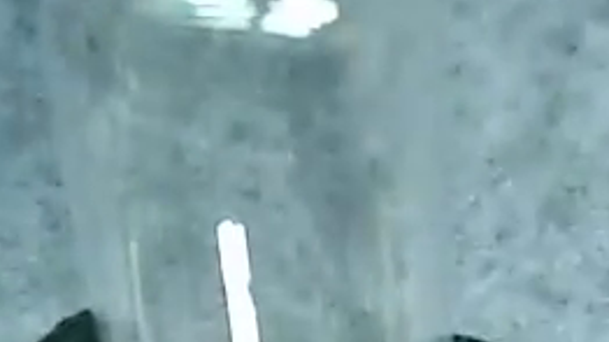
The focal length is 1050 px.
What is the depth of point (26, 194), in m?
0.13
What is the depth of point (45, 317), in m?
0.14
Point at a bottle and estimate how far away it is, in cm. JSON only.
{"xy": [245, 22], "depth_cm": 11.6}
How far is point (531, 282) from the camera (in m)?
0.14
